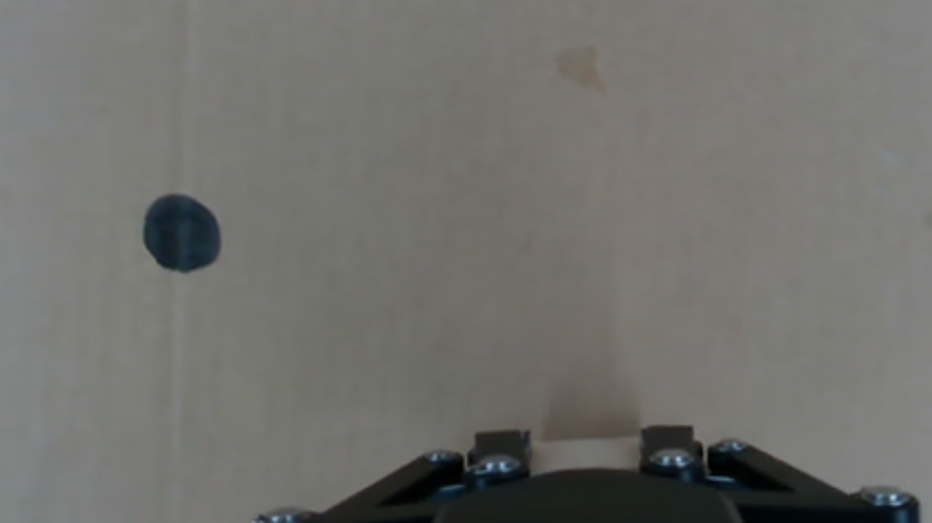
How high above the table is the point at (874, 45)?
about 0.0 centimetres
